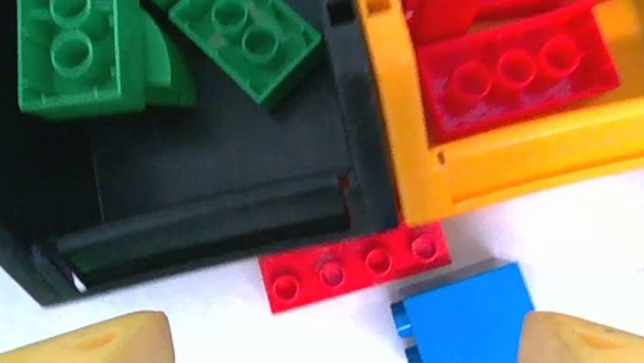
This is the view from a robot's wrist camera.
Sweeping sideways from the photo's centre, which direction gets you to the black bin @ (200, 234) before you hit the edge, left or right?
=> left
Does the blue lego @ (465, 327) appear somewhere other than left of the photo's centre?
=> yes
If this photo were mirrored left-to-right, would the blue lego @ (465, 327) then appear to the left of the flat red lego @ (353, 269)?
=> yes
